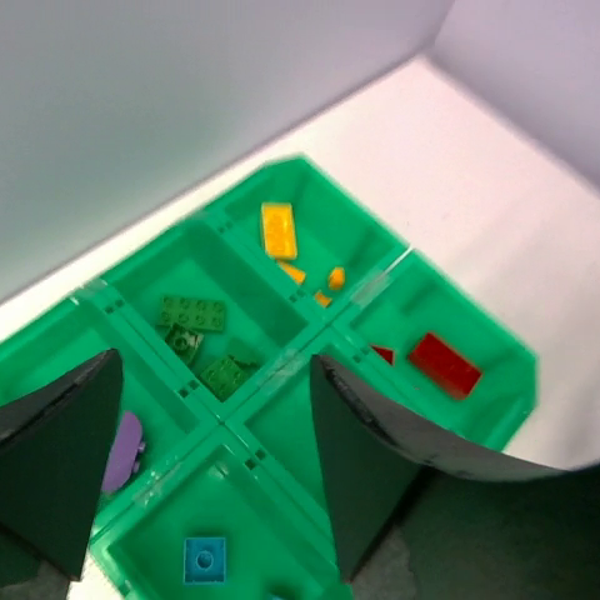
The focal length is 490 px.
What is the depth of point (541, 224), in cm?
59.4
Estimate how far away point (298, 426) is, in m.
0.440
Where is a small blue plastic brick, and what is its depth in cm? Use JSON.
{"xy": [205, 553], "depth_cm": 37.1}
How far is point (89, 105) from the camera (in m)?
0.362
